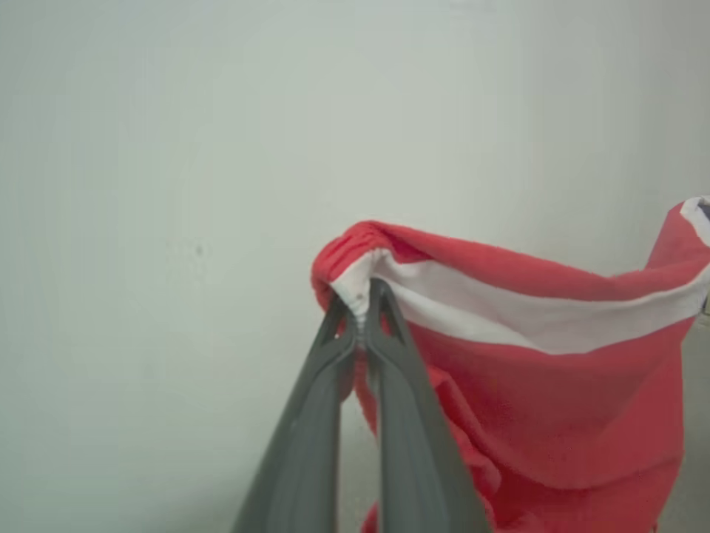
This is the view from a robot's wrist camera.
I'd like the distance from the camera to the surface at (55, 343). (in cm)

35.4 cm

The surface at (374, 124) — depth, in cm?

48.5 cm

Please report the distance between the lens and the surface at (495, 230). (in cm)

62.8 cm

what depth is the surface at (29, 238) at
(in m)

0.333 m

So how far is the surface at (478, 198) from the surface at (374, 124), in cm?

22.4 cm

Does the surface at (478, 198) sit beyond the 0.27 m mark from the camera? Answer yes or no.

Yes

